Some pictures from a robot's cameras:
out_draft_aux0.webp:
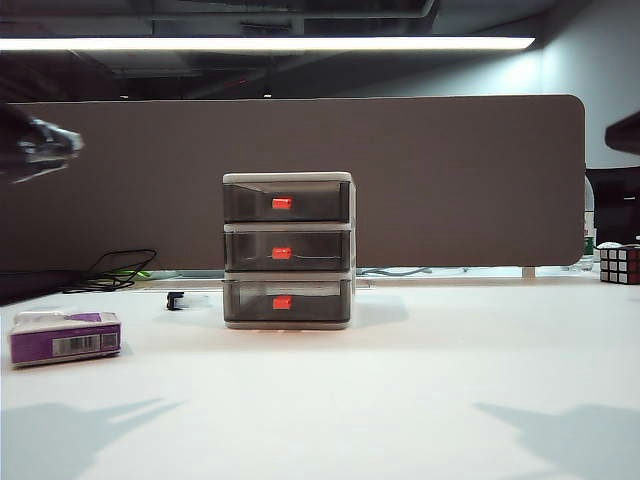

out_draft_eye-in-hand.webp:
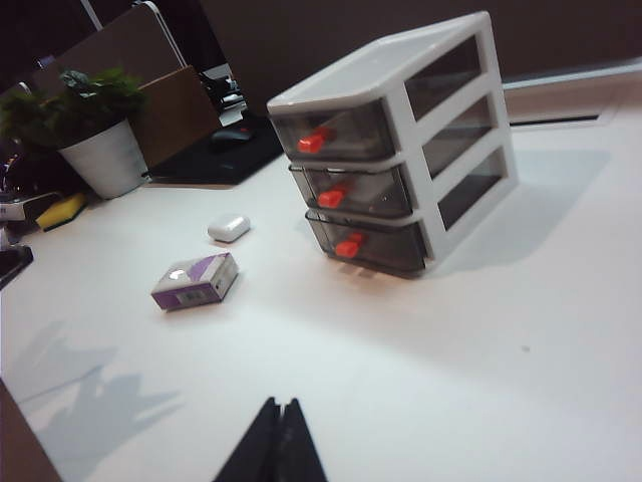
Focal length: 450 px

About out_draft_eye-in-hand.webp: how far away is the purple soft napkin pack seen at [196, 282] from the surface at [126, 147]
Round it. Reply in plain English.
Between the surface at [126, 147] and the purple soft napkin pack seen at [196, 282], the distance is 27 inches.
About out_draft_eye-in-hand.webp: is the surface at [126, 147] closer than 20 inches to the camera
no
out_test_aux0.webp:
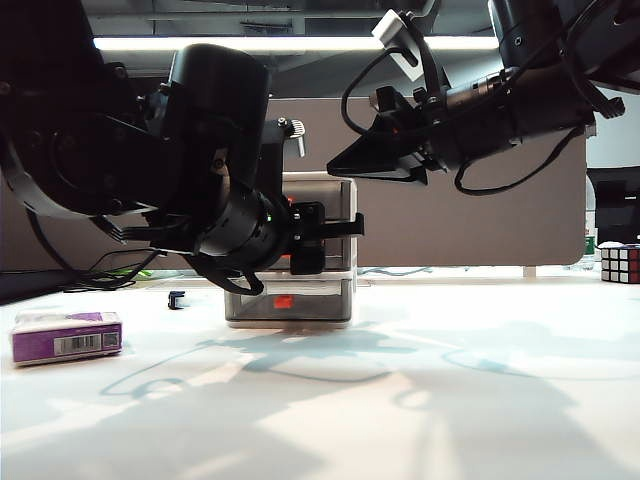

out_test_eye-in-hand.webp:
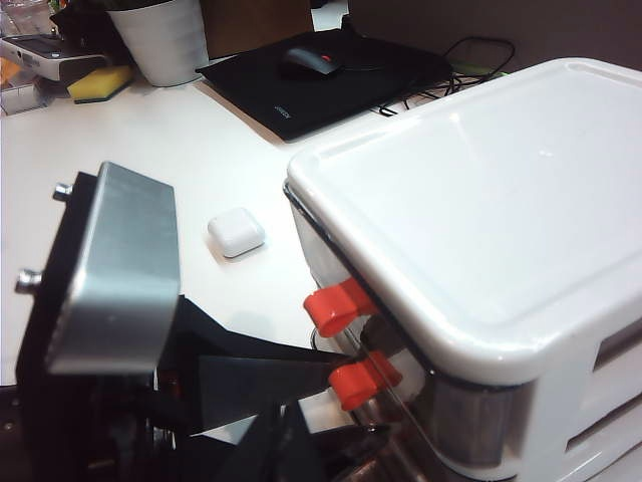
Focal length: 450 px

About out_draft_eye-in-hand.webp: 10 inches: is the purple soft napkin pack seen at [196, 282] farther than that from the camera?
yes
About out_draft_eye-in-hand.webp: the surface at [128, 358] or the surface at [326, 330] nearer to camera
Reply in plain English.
Between the surface at [128, 358] and the surface at [326, 330], the one that comes first in depth is the surface at [326, 330].
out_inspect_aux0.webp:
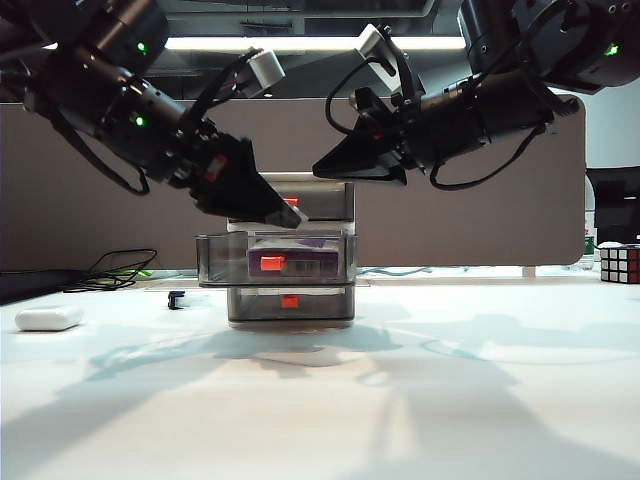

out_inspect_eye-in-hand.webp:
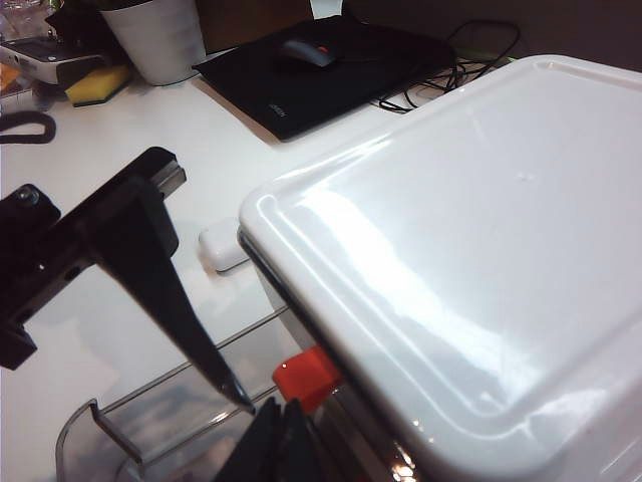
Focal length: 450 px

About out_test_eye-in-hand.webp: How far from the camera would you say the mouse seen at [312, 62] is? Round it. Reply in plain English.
The mouse seen at [312, 62] sits 27 inches from the camera.
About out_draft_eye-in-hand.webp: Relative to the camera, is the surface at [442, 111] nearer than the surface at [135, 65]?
yes
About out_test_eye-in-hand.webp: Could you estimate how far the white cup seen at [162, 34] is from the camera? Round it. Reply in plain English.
The white cup seen at [162, 34] has a depth from the camera of 31 inches.
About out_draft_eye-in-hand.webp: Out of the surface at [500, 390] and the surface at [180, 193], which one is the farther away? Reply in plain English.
Of the surface at [500, 390] and the surface at [180, 193], the camera is farther from the surface at [180, 193].
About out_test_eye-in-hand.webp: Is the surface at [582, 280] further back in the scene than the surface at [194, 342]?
no
